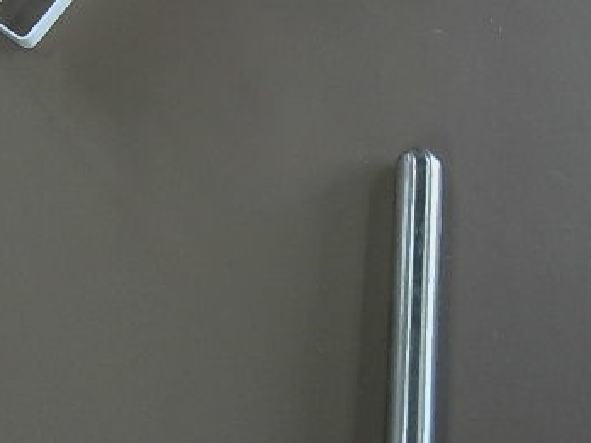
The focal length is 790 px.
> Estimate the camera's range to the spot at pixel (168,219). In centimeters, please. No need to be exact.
41 centimeters
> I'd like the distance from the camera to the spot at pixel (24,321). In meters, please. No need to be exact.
0.39 meters
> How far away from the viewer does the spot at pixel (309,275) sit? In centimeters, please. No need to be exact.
41 centimeters
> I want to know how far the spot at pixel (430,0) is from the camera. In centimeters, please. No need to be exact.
44 centimeters
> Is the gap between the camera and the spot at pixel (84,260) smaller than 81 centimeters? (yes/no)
yes
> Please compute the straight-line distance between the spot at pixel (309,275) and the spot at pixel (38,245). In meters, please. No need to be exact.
0.14 meters
